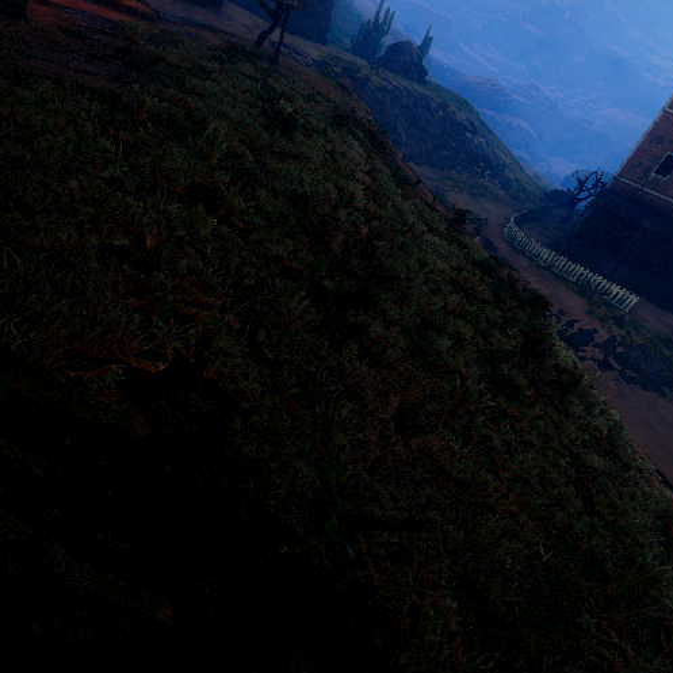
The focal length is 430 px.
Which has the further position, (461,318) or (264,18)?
(264,18)

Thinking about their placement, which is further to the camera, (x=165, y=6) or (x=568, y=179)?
(x=568, y=179)

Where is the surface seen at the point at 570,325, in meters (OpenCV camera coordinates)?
(11.25, -0.56, 21.92)

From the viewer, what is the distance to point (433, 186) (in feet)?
112

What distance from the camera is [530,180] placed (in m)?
48.6

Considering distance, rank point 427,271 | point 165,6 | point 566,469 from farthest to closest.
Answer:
point 165,6
point 427,271
point 566,469

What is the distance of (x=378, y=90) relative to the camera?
35.8 meters

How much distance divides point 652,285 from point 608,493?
26.5 meters

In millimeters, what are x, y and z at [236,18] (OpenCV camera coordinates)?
(-6428, -20334, 26700)

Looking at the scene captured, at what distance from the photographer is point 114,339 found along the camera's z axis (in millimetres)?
2129

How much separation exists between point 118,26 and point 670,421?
25786 mm

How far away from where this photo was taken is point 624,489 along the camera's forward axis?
6293 millimetres

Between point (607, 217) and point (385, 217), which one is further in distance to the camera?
point (607, 217)

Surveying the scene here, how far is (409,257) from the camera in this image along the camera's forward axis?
7939mm

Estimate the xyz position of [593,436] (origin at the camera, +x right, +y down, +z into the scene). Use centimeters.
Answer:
(406, 158, 728)

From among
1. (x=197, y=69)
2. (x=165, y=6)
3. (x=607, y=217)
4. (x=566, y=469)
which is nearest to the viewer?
(x=566, y=469)

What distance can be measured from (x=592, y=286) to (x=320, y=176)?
22.0 meters

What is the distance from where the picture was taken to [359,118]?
14.3 m

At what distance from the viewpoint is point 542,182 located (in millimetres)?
66175

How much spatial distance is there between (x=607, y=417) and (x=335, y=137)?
27.9ft

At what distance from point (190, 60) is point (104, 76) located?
5.23m

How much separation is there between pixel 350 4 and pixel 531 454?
7997 cm

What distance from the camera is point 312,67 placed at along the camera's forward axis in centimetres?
3225
